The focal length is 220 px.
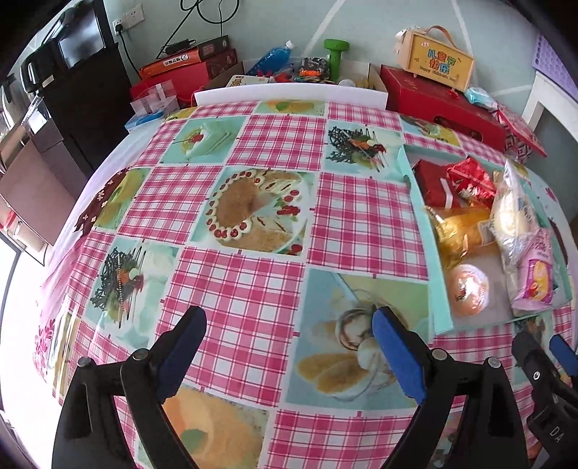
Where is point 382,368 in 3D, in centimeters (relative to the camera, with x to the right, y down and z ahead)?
(7.5, 9.6, 14.7)

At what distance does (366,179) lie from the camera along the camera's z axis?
24.8 cm

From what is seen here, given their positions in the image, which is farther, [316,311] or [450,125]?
[450,125]

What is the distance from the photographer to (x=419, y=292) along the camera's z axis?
6.91 inches

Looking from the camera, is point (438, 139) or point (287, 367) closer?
point (287, 367)

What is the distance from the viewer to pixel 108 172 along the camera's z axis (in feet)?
0.993

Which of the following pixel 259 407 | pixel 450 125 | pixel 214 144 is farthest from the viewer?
pixel 450 125

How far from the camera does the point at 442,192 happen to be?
0.652 ft

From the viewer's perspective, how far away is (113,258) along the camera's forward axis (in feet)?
0.701

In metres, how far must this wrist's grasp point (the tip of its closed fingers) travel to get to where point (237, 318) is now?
0.066

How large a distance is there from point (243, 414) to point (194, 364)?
5.8cm

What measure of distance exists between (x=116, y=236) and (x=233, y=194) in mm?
170

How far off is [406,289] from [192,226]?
8.85 inches

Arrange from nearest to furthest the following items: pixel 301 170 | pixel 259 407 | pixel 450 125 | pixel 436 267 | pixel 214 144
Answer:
pixel 259 407
pixel 436 267
pixel 301 170
pixel 214 144
pixel 450 125

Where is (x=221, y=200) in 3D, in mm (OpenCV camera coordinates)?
(-75, -54, 240)

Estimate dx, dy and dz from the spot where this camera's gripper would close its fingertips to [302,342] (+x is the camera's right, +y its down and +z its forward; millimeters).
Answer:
(11, 39, 33)

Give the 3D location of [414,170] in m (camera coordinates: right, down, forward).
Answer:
(0.163, -0.101, 0.241)

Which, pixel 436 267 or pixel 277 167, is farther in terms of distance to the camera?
pixel 277 167

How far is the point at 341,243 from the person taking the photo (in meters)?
0.205

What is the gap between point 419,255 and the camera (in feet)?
0.638

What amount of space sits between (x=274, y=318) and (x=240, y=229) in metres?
0.096

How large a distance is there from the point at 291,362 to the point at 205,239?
143mm

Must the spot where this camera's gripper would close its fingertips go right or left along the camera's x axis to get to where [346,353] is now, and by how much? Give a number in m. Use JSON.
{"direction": "right", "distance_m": 0.046}

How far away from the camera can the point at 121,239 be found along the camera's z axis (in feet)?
0.744

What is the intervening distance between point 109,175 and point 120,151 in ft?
0.280

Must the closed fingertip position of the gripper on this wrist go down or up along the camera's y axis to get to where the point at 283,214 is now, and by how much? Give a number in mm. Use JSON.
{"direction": "up", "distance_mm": 69}

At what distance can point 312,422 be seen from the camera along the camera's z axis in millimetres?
130
